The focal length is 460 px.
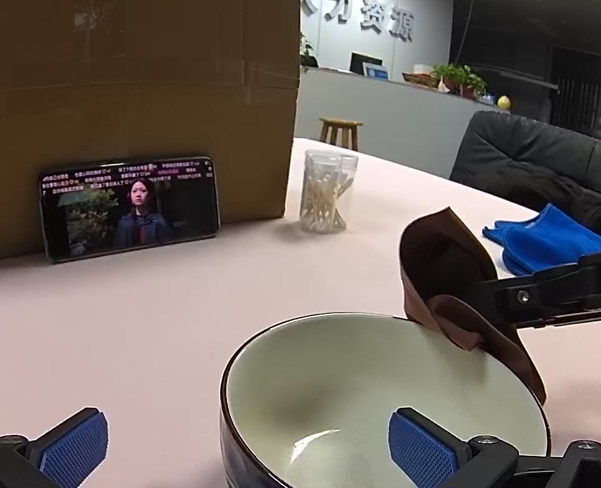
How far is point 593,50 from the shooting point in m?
4.566

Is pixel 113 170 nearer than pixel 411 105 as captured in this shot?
Yes

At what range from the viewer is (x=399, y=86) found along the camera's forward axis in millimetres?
3358

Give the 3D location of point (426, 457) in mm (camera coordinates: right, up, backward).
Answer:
(36, -57, -114)

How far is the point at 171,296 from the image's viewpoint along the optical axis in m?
0.311

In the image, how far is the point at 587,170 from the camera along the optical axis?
1592 mm

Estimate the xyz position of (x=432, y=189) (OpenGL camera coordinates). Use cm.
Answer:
(23.4, 9.9, -79.6)

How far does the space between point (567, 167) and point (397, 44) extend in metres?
4.210

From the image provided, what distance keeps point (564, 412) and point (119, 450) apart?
0.786ft

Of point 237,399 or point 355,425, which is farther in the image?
point 355,425

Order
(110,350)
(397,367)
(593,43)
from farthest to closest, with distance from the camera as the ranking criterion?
(593,43), (110,350), (397,367)

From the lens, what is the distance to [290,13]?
0.434 meters

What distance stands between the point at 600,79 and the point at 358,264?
241.56 inches

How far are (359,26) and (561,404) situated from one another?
538.3 centimetres

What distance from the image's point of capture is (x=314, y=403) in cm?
18.3

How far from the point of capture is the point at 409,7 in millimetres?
5199

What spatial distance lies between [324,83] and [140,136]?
2.912 meters

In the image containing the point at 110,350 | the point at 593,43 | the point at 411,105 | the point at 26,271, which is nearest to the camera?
the point at 110,350

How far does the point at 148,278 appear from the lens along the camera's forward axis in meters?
0.337

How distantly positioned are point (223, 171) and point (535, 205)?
1.312 m

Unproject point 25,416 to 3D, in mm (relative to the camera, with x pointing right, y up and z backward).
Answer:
(-127, -78, -177)

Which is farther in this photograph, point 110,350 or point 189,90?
point 189,90

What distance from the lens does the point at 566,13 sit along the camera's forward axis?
4458mm
